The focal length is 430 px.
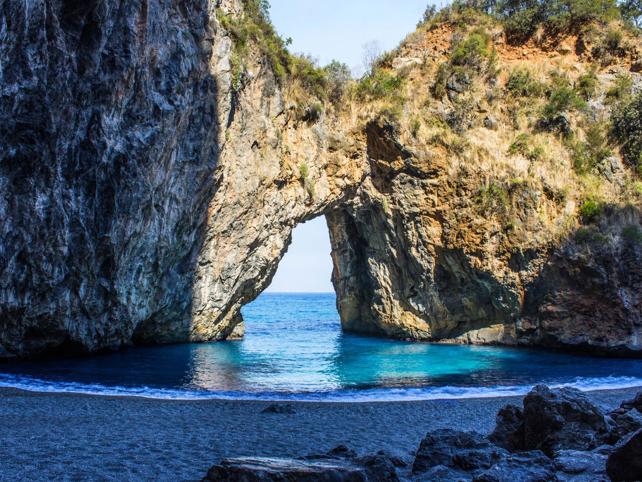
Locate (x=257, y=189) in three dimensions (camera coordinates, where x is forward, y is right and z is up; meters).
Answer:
(17.90, -2.69, 2.18)

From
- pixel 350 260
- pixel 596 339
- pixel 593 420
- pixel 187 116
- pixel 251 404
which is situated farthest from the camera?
pixel 350 260

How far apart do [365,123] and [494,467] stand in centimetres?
1889

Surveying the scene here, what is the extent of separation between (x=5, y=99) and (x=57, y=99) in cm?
123

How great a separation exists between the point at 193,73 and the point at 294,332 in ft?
57.8

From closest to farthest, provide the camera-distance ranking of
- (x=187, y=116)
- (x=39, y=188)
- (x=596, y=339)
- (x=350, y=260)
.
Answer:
(x=39, y=188) → (x=187, y=116) → (x=596, y=339) → (x=350, y=260)

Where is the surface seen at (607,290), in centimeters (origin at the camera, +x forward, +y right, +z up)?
(1704, 1122, -193)

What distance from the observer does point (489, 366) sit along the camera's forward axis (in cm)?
1414

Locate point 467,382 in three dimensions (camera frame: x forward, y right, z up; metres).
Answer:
(11.42, 3.88, -3.75)

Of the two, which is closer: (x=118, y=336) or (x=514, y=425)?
(x=514, y=425)

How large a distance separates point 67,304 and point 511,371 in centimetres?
1383

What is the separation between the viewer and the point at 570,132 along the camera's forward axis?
20840mm

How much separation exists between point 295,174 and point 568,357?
1324 centimetres

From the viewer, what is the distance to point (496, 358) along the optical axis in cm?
1603

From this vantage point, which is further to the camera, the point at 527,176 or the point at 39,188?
the point at 527,176

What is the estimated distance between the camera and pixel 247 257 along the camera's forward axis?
1926 cm

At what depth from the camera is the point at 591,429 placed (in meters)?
4.95

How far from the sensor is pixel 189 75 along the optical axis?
44.9 ft

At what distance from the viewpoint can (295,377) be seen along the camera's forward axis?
11.9m

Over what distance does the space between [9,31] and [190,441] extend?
8020 millimetres

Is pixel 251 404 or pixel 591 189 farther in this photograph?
pixel 591 189

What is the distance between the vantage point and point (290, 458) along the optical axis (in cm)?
466

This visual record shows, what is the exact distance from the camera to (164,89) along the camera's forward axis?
13.0 meters
